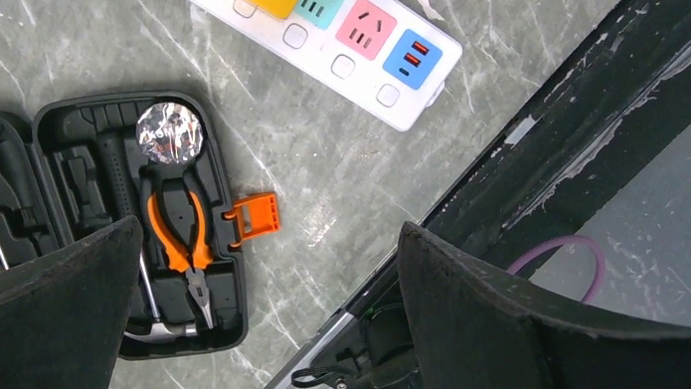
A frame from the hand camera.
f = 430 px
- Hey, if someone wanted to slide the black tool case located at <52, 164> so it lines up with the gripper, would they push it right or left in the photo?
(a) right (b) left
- (a)
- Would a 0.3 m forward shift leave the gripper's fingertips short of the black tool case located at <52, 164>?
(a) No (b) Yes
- (a)
